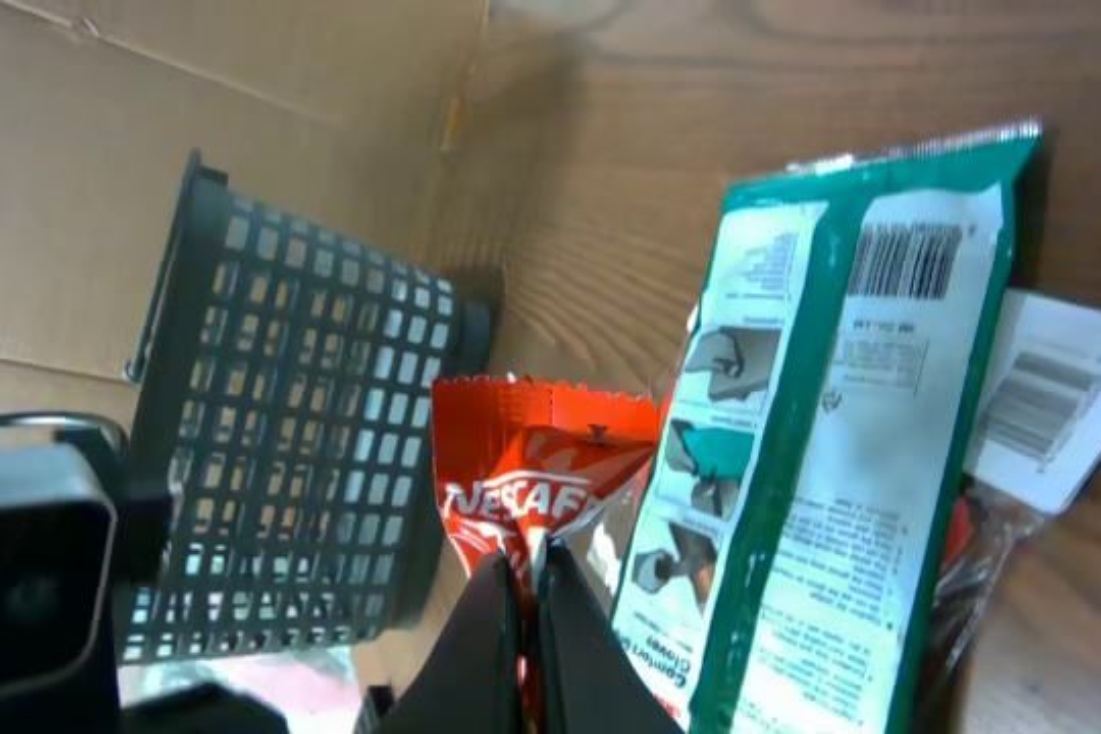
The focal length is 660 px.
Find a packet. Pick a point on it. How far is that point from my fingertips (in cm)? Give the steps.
Where the fingertips would meet: at (514, 606), depth ≈ 9.5 cm
Packet: at (792, 522), depth ≈ 25.5 cm
Ahead = object depth - fingertip depth = 25.5 - 9.5 = 16.0 cm
Right of the fingertips ≈ 10.7 cm
Down from the fingertips ≈ 2.7 cm
Distance = √(ahead² + right² + down²) = √(16.0² + 10.7² + 2.7²) = 19.4 cm
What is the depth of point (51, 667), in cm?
13.2
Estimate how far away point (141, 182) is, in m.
0.759
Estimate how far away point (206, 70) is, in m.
0.757
